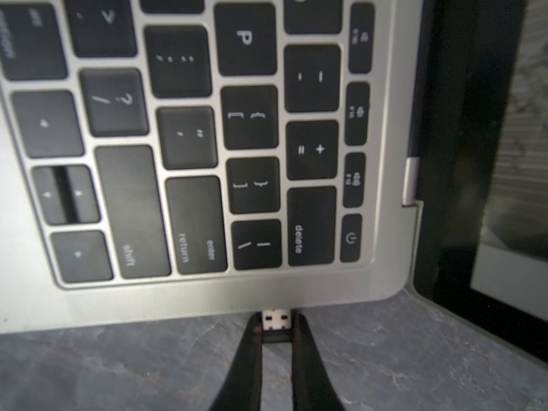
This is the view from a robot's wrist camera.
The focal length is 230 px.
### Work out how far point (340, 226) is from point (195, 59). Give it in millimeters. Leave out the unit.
65

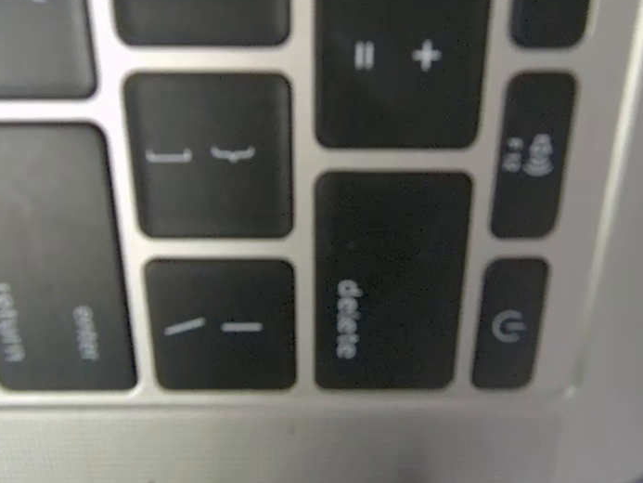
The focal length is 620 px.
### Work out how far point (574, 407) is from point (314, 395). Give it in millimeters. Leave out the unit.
32

